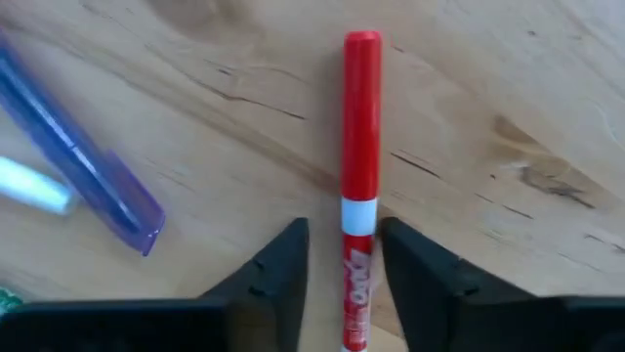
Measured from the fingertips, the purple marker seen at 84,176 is 7.8 centimeters away.
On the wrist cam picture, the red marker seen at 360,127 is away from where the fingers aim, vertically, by 4.1 centimeters up.
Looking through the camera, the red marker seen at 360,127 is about 7.1 centimeters away.
